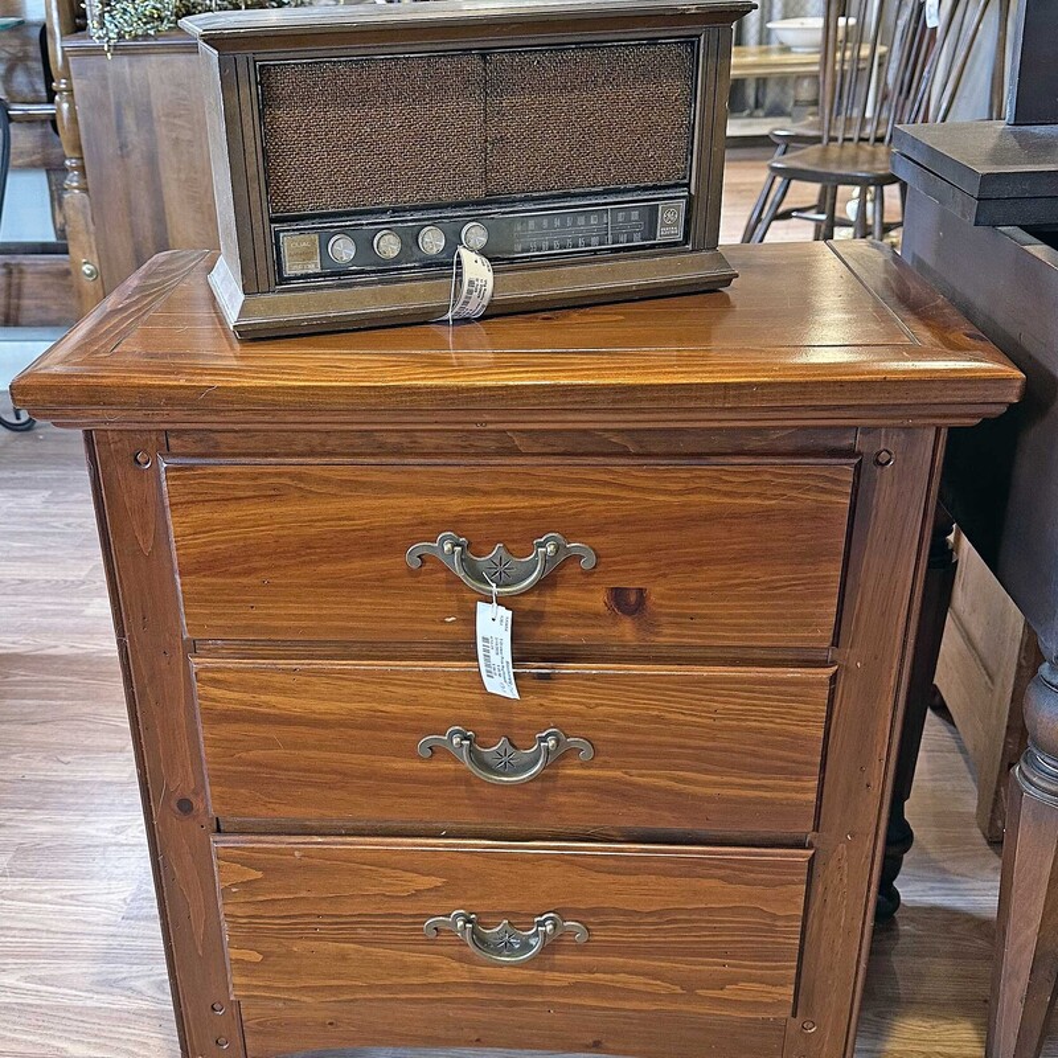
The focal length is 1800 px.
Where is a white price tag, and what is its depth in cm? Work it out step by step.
Position in the image: (496, 650)
Edge pixels: (489, 603), (501, 697)
Size in pixels = √((501 - 489)² + (697 - 603)²) = 95 px
Physical size ≈ 7.0 cm
Depth = focal length × physical size / size in pixels = 1800 × 7.0 / 95 = 132.6 cm
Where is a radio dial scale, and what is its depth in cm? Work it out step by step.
Position in the image: (478, 234)
Edge pixels: (279, 254), (684, 218)
Size in pixels = √((684 - 279)² + (254 - 218)²) = 407 px
Physical size ≈ 30.8 cm
Depth = focal length × physical size / size in pixels = 1800 × 30.8 / 407 = 136.2 cm
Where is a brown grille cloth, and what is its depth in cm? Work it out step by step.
Position in the image: (475, 124)
Edge pixels: (265, 140), (689, 109)
Size in pixels = √((689 - 265)² + (140 - 109)²) = 425 px
Physical size ≈ 31.5 cm
Depth = focal length × physical size / size in pixels = 1800 × 31.5 / 425 = 133.4 cm
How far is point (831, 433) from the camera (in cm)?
127.0
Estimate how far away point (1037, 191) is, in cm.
135.2
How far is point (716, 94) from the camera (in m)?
1.368
